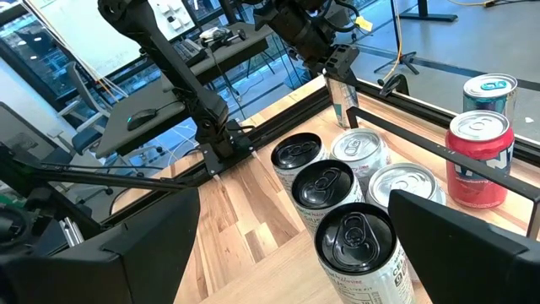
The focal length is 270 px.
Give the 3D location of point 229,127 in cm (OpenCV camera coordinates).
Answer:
(-12.6, -7.0, 76.1)

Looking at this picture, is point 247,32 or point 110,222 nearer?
point 110,222

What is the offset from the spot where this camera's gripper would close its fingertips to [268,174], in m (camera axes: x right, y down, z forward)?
(-0.025, 0.030, 0.487)

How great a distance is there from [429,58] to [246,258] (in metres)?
2.551

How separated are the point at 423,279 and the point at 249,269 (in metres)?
0.328

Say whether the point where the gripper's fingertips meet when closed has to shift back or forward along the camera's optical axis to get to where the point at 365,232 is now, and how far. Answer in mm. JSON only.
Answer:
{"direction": "forward", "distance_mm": 70}

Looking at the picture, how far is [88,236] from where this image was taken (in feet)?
2.029

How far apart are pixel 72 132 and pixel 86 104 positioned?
0.335 metres

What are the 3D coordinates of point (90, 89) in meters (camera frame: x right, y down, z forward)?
(-1.901, -0.648, 2.786)

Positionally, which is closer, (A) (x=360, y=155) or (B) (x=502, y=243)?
(B) (x=502, y=243)

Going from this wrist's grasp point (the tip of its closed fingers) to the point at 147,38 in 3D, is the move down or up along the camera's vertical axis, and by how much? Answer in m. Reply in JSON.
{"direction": "up", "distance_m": 0.230}

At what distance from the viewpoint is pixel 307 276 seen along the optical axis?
0.339m

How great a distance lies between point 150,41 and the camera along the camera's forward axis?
50.9 cm

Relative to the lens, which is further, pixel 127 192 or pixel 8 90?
pixel 8 90

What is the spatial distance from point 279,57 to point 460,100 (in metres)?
2.247

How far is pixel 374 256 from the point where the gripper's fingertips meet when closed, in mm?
86

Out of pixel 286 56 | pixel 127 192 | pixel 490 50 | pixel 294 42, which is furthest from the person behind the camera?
pixel 286 56

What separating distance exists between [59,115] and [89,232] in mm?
2969

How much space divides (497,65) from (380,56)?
3.349 feet

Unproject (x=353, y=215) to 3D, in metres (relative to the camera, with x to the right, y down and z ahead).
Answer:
(0.055, 0.045, 0.193)

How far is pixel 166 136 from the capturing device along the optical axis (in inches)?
118.06

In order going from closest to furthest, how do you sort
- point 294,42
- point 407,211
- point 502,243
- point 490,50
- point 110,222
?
point 502,243, point 407,211, point 294,42, point 110,222, point 490,50

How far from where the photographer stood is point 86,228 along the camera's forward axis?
0.611 meters

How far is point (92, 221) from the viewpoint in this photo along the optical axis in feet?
2.032

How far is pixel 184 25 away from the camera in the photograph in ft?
9.509

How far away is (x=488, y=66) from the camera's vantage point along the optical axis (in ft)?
6.474

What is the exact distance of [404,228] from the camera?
0.314 feet
